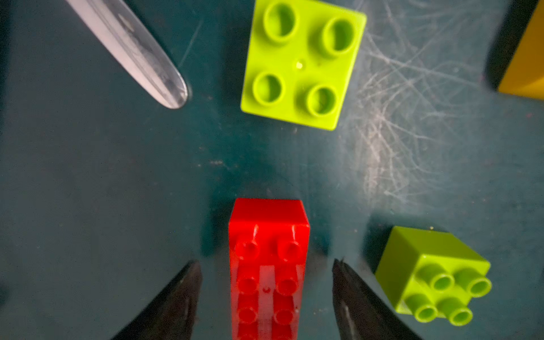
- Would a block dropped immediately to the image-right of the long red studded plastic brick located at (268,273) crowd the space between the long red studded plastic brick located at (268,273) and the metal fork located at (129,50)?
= no
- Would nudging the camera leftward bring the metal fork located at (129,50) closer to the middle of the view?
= yes
